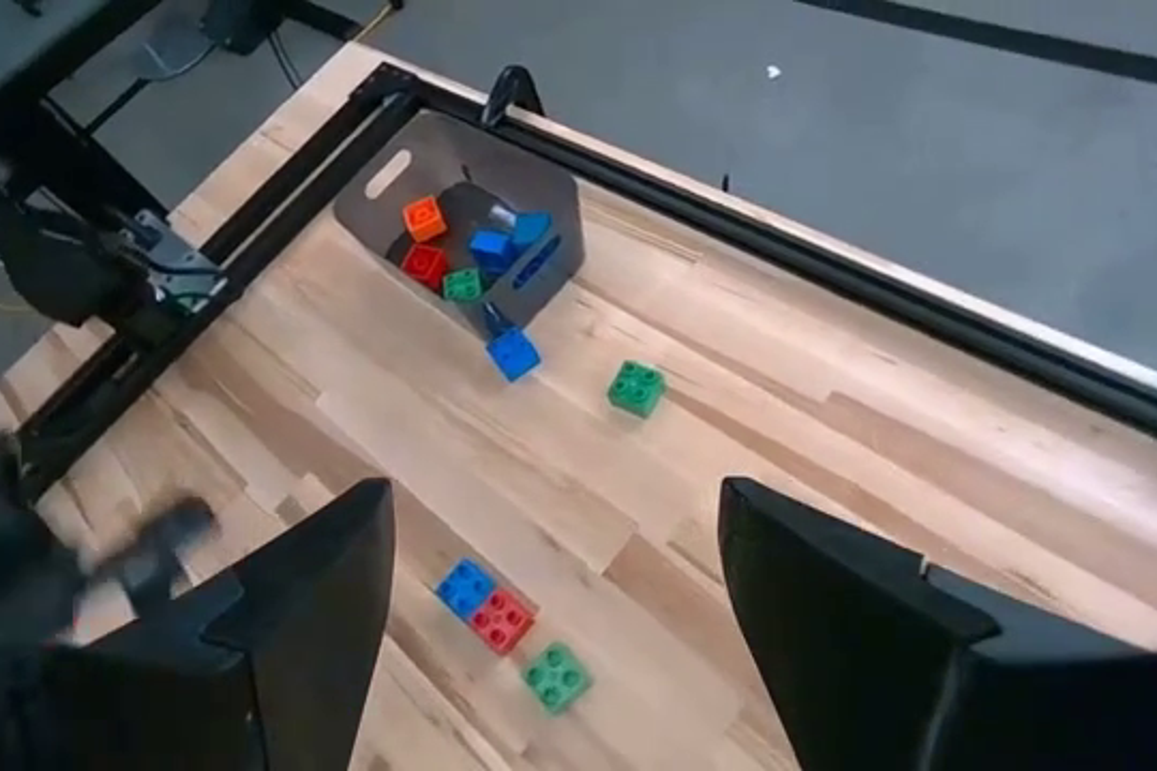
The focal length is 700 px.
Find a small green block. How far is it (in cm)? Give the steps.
Position in the image: (558, 677)
Endpoints: (538, 658), (575, 700)
Size in the image = √((575 - 538)² + (700 - 658)²) = 56 px
True size ≈ 3.4 cm
Distance = focal length × true size / size in the image = 700 × 3.4 / 56 = 42.5 cm
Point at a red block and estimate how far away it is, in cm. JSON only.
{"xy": [500, 622], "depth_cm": 47.5}
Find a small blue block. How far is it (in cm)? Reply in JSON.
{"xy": [468, 585], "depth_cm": 48.7}
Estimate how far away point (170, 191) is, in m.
2.23
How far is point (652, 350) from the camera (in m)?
0.55
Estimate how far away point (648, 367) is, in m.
0.54
